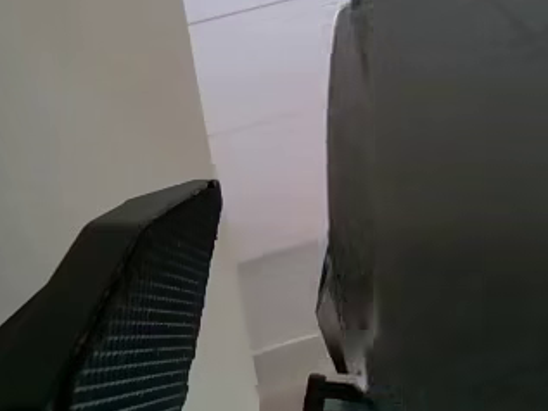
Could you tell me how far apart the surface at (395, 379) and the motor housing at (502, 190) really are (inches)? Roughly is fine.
The straight-line distance between the surface at (395, 379) and the motor housing at (502, 190) is 1 in.
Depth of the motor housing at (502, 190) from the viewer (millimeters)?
Relative to the camera, the motor housing at (502, 190) sits at a depth of 72 mm.
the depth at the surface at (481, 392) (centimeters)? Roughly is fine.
Relative to the camera, the surface at (481, 392) sits at a depth of 8 cm.
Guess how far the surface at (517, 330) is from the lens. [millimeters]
Along the camera's viewing axis, the surface at (517, 330) is 74 mm out.
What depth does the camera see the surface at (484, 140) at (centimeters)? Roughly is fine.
Along the camera's viewing axis, the surface at (484, 140) is 7 cm out.
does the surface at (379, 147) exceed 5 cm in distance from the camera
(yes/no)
yes
